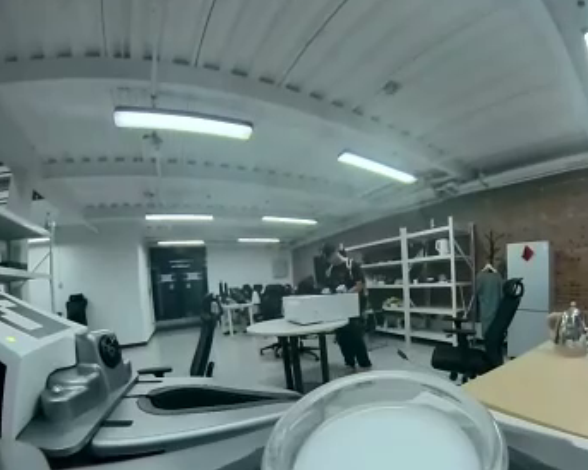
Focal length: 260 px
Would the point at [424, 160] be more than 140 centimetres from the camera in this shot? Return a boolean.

True

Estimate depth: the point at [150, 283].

736.5 centimetres

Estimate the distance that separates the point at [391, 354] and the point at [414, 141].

290.9 centimetres

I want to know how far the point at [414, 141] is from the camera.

299.6 centimetres

